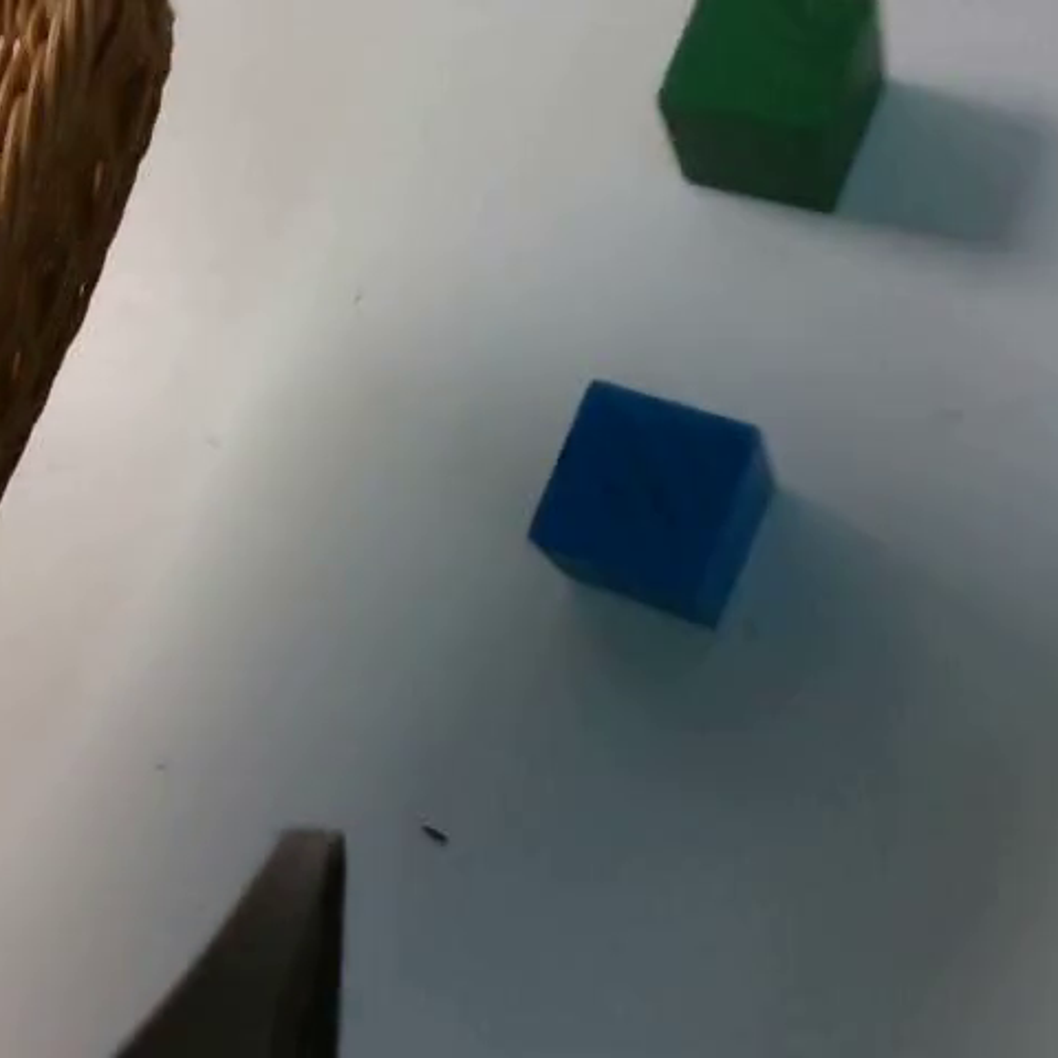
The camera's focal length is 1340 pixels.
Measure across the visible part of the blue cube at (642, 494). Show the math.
Actual span ≈ 6.4 cm
Edges: (555, 462), (755, 537)
Span in pixels = √((755 − 555)² + (537 − 462)²) = 214 px
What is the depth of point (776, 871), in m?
0.37
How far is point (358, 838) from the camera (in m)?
0.42
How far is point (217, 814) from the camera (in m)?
0.44
